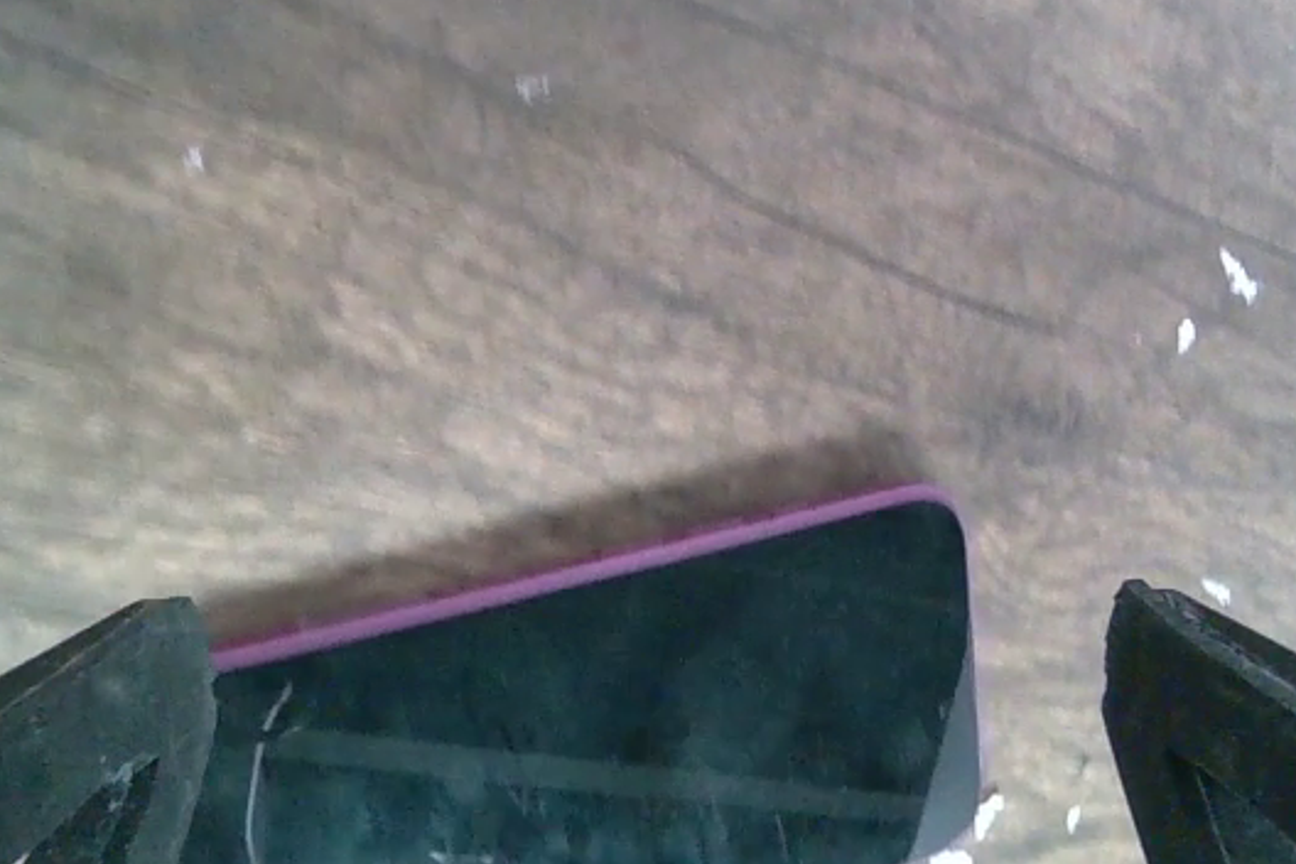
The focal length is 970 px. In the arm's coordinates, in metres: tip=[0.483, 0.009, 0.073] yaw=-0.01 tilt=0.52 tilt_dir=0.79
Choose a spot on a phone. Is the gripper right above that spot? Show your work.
Phone: at (735, 700)
Spot straight below the gripper: (512, 501)
Gap right in the picture ~ 0.034 m
Gap up in the picture ~ -0.036 m
Picture right, in the arm's axes = (cos(yaw), sin(yaw)) = (cos(-0.01), sin(-0.01)) = (1.000, -0.010)
Picture up, in the arm's axes = (-sin(yaw), cos(yaw)) = (0.010, 1.000)
Move = gap right * picture right + gap up * picture up = 0.034 * (1.000, -0.010) + (-0.036) * (0.010, 1.000) = (0.034, -0.036) m
New position = tip + move = (0.483, 0.009) + (0.034, -0.036) = (0.517, -0.027) m
Length of the move = sqrt(0.034**2 + (-0.036)**2) = 0.050 m
Lined up (within 0.02 m)? 0.050 >= 0.02, so no
